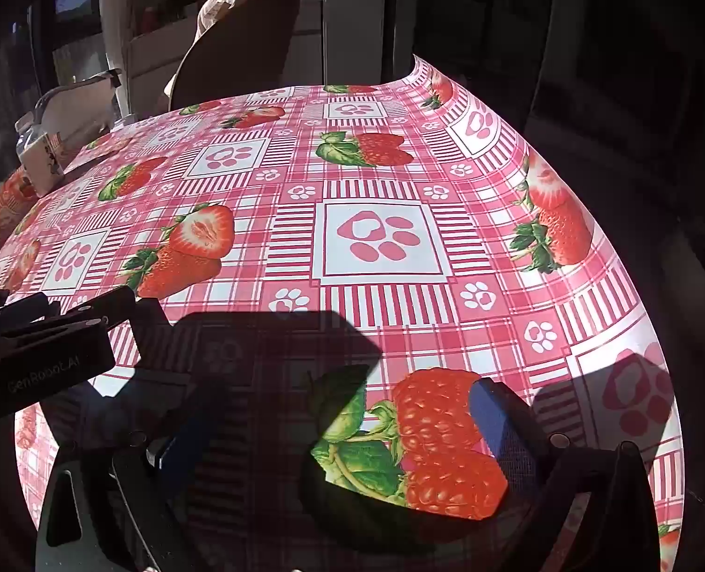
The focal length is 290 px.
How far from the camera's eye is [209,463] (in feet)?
0.33

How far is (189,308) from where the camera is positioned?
0.15 meters

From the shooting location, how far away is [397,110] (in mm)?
345

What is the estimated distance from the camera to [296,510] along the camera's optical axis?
0.09 m

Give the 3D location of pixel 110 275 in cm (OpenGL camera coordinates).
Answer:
(-18.3, 1.0, -16.2)

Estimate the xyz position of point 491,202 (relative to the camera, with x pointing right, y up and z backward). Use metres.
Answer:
(0.109, 0.066, -0.202)

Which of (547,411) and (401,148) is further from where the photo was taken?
(401,148)

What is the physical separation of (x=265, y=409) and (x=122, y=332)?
4.25 inches

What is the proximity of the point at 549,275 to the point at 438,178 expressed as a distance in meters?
0.13

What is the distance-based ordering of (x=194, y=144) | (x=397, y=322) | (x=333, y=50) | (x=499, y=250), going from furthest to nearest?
(x=333, y=50) → (x=194, y=144) → (x=499, y=250) → (x=397, y=322)

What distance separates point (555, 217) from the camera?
15.7 centimetres

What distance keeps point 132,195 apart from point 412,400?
0.32 meters

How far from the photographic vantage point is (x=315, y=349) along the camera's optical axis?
138mm

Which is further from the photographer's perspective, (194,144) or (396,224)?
(194,144)

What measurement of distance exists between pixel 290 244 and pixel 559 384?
17.9 centimetres

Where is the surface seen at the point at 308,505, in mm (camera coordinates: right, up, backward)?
(-18, -90, -92)

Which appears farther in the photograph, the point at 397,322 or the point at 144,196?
the point at 144,196

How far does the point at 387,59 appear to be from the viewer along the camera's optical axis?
1.18 m

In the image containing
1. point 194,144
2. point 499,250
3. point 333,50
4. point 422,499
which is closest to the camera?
point 422,499

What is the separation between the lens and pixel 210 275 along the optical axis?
0.16 metres

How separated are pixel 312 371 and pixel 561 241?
171 mm

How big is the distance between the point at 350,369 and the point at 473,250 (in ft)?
0.37

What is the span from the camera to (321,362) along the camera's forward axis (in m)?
0.13
